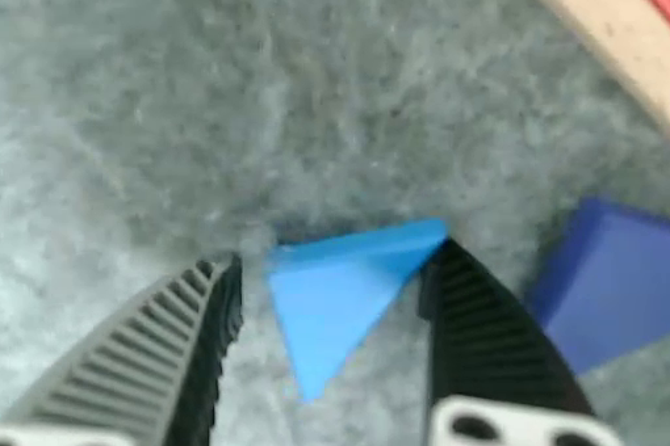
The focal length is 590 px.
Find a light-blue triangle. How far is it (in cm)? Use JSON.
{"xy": [336, 304], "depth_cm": 11.4}
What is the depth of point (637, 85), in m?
0.099
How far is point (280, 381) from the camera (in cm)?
13.2
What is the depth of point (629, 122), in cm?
10.9
